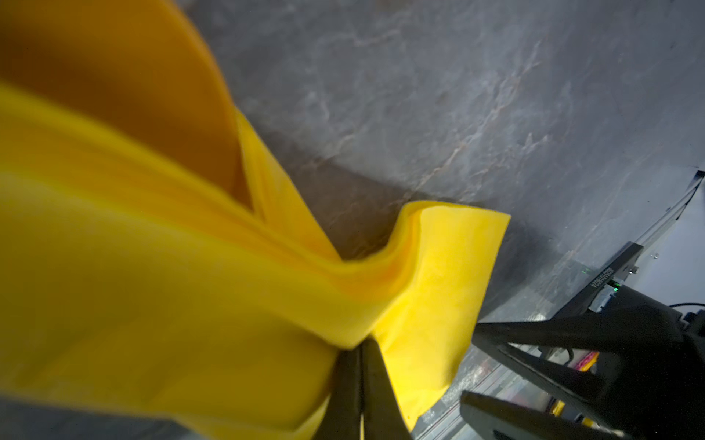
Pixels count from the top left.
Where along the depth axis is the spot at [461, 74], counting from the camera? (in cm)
The camera is separated from the spot at [461, 74] by 7.4 centimetres.
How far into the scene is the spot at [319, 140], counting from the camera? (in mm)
The spot at [319, 140] is at a depth of 61 millimetres.
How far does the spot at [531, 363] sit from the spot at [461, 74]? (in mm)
Going straight from the spot at [461, 74] to the spot at [531, 363] covers 145 millimetres.
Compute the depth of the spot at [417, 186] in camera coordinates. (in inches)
The distance between the lens and the spot at [417, 186] is 3.3 inches.
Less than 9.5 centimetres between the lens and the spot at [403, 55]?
yes
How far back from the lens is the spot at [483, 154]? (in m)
Measured from the camera, the spot at [483, 154] is 0.094 metres away.
